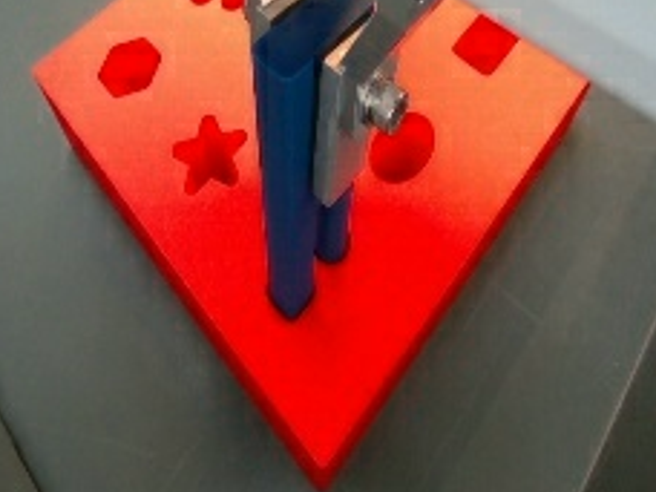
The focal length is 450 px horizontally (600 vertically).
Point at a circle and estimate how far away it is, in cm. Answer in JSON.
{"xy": [398, 145], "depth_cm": 22.9}
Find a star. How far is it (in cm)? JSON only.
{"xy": [205, 151], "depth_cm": 22.8}
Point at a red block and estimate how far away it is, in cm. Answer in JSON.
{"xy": [384, 303], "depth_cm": 18.7}
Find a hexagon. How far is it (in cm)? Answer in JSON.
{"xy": [130, 67], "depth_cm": 26.3}
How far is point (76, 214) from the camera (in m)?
0.275
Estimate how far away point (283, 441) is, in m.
0.208
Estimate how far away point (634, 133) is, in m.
0.273
